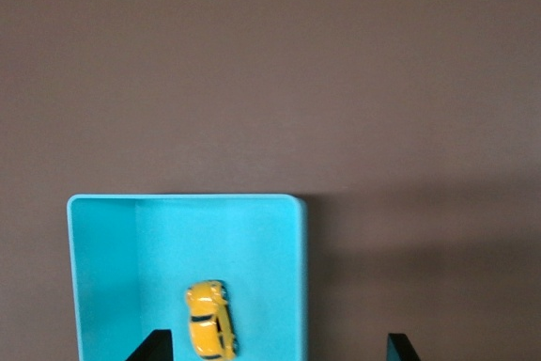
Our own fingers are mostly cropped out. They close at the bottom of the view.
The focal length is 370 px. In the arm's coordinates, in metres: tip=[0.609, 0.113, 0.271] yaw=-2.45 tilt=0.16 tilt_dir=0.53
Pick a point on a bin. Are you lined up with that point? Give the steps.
Bin: at (299, 270)
Spot straight below the gripper: (331, 253)
Gap right in the picture ~ -0.022 m
Gap up in the picture ~ 0.000 m
Picture right, in the arm's axes = (cos(yaw), sin(yaw)) = (cos(-2.45), sin(-2.45)) = (-0.770, -0.638)
Picture up, in the arm's axes = (-sin(yaw), cos(yaw)) = (0.638, -0.770)
Move = gap right * picture right + gap up * picture up = -0.022 * (-0.770, -0.638) + 0.000 * (0.638, -0.770) = (0.017, 0.014) m
New position = tip + move = (0.609, 0.113) + (0.017, 0.014) = (0.626, 0.127) m
Distance to move = sqrt(0.017**2 + 0.014**2) = 0.022 m
Lined up (within 0.02 m)? 0.022 >= 0.02, so no
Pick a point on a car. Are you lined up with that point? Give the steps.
Car: at (208, 321)
Spot straight below the gripper: (331, 253)
Gap right in the picture ~ -0.144 m
Gap up in the picture ~ -0.078 m
Picture right, in the arm's axes = (cos(yaw), sin(yaw)) = (cos(-2.45), sin(-2.45)) = (-0.770, -0.638)
Picture up, in the arm's axes = (-sin(yaw), cos(yaw)) = (0.638, -0.770)
Move = gap right * picture right + gap up * picture up = -0.144 * (-0.770, -0.638) + (-0.078) * (0.638, -0.770) = (0.061, 0.152) m
New position = tip + move = (0.609, 0.113) + (0.061, 0.152) = (0.670, 0.265) m
Distance to move = sqrt(0.061**2 + 0.152**2) = 0.164 m
Lined up (within 0.02 m)? 0.164 >= 0.02, so no
